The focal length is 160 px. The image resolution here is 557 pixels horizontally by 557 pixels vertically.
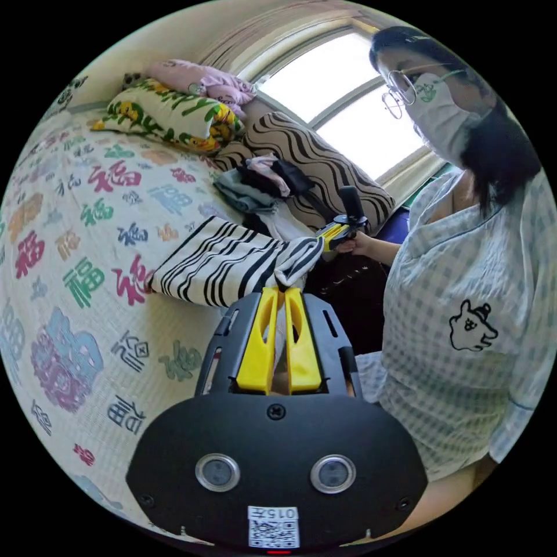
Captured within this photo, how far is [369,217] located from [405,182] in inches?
19.22

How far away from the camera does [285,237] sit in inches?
29.42

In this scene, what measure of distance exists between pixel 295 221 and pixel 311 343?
867 mm

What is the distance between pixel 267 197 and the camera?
0.690 metres

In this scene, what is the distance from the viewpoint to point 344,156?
0.804m

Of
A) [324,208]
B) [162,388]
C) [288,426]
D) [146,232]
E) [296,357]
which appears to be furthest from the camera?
[324,208]

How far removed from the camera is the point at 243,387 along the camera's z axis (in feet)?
0.197

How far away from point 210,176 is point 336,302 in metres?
0.978

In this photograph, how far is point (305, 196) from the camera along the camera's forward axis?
0.916 meters

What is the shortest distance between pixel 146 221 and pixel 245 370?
0.518 metres

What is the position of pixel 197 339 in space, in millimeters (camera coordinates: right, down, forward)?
(-190, 123, 325)

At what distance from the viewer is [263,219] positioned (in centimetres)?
72.6

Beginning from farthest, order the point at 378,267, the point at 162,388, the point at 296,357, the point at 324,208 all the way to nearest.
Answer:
1. the point at 324,208
2. the point at 378,267
3. the point at 162,388
4. the point at 296,357

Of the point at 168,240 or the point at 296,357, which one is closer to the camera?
the point at 296,357

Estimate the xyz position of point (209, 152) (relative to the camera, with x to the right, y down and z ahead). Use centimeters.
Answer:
(-48.1, -87.0, 79.8)

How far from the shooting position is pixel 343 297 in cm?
82.6

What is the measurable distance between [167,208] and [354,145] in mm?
1501

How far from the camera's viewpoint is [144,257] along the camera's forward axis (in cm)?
31.0

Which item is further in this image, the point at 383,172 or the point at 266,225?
the point at 383,172

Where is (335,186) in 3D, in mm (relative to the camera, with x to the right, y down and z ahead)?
(318, -578, 834)

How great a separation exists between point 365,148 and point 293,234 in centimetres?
117.0

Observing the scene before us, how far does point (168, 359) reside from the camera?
0.845 feet

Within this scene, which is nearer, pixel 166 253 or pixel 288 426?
pixel 288 426
